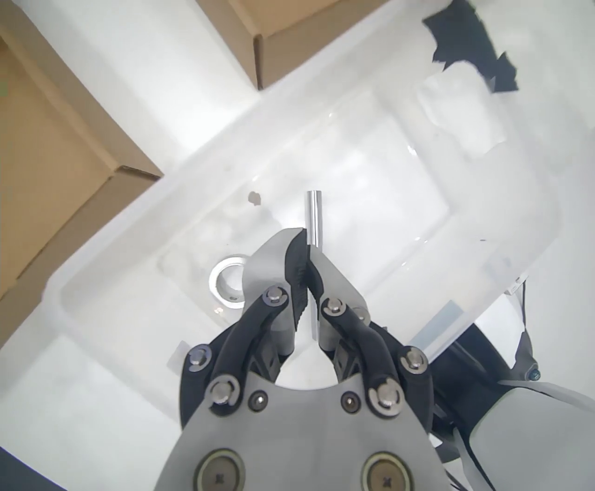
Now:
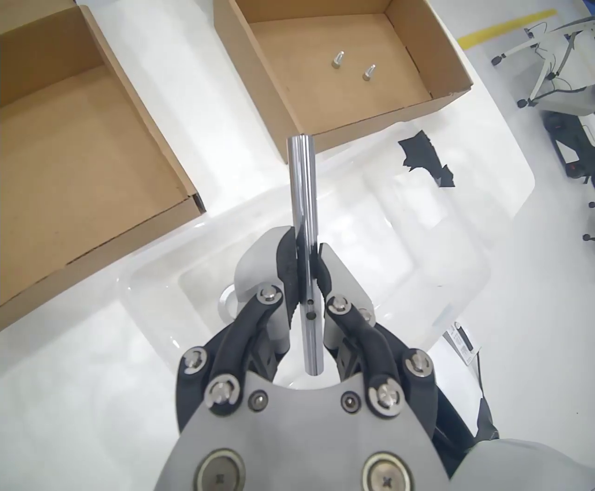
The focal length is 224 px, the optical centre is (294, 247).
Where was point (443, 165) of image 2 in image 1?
[500, 54]
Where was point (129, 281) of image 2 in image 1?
[107, 273]
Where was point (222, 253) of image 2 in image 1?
[199, 226]
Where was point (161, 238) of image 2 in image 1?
[125, 221]
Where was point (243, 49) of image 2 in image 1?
out of view
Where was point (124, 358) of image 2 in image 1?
[126, 344]
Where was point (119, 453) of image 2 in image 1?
[146, 421]
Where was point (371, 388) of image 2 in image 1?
on the gripper
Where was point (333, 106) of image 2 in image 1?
out of view
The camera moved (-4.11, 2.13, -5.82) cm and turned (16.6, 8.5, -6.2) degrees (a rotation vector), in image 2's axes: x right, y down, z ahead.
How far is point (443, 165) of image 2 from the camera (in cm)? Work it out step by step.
Same point in image 1: (500, 54)
Lens distortion: too large to triangulate
Estimated depth ≈ 38.1 cm
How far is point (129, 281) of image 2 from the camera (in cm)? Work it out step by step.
Same point in image 1: (107, 273)
Lens distortion: too large to triangulate
Estimated depth ≈ 22.0 cm
